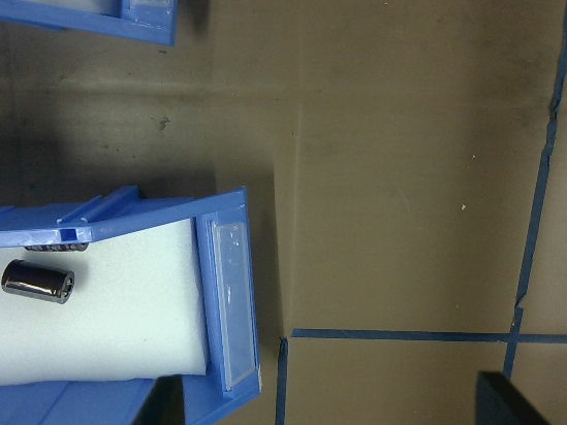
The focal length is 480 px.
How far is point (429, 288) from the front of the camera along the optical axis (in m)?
0.475

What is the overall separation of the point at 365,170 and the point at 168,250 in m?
0.193

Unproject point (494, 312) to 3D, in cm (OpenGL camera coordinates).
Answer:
(21.5, -10.2, -48.3)

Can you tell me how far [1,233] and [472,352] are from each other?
442mm

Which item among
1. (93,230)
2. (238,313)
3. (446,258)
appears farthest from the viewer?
(446,258)

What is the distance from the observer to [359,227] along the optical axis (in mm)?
459

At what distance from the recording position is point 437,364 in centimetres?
49.8

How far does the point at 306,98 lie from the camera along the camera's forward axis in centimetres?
42.7

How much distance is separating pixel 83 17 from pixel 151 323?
26.4 cm

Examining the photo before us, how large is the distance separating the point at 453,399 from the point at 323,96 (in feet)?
1.147

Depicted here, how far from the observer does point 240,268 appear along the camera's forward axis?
389mm

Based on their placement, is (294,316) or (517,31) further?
(294,316)

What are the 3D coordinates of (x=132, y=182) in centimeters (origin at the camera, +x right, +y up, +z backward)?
(-14.0, 2.8, -44.7)

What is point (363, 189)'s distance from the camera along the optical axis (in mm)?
449

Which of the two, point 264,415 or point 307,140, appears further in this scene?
point 264,415

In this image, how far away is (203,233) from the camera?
0.396 m

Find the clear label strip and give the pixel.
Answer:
(230, 304)

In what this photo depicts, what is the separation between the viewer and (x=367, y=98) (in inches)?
16.79
